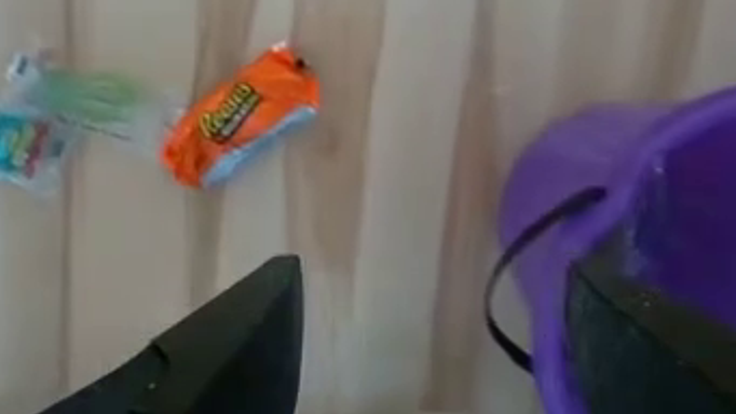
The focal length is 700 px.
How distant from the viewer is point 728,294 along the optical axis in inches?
13.42

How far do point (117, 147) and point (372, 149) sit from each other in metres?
0.121

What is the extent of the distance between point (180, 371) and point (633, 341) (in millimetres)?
51

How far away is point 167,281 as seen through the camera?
352 mm

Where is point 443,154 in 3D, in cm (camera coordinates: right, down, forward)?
(3.8, -2.7, 35.6)

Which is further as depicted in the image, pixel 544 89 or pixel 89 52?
pixel 544 89

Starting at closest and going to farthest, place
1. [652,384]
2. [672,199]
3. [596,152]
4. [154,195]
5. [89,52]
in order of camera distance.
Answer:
[652,384], [596,152], [89,52], [154,195], [672,199]

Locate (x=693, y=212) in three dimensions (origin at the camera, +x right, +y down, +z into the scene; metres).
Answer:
(0.166, 0.003, 0.355)

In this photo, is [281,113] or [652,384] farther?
[281,113]

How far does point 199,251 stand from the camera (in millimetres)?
350

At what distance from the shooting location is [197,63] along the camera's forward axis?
1.054 ft

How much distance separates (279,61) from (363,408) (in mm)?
198

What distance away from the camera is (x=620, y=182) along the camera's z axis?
0.222 metres

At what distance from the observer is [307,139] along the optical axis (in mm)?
341

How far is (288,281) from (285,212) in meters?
0.257

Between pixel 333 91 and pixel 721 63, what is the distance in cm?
20.9

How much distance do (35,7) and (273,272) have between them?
0.260 m

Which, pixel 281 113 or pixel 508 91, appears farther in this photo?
pixel 508 91

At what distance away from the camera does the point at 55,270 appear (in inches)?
13.40

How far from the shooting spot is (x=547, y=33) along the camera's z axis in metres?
0.345

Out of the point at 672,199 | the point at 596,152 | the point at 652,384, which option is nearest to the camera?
the point at 652,384

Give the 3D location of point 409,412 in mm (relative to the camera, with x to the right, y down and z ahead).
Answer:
(23, 116, 402)

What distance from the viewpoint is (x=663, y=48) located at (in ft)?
1.175
